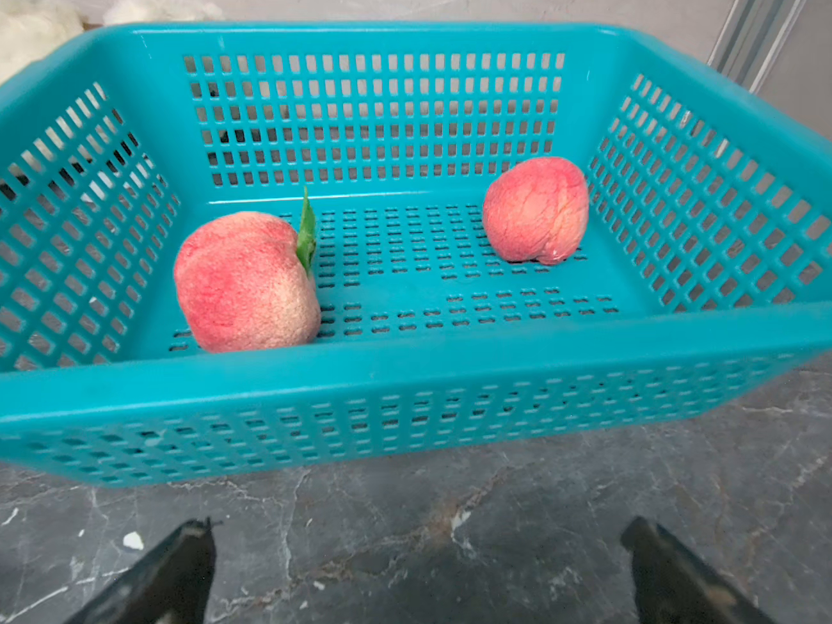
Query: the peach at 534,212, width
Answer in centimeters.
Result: 6.0 cm
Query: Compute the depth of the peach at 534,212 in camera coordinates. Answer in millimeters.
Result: 241 mm
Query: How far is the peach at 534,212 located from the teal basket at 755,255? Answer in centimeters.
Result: 10.5 cm
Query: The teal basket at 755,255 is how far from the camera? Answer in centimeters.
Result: 19.8 cm
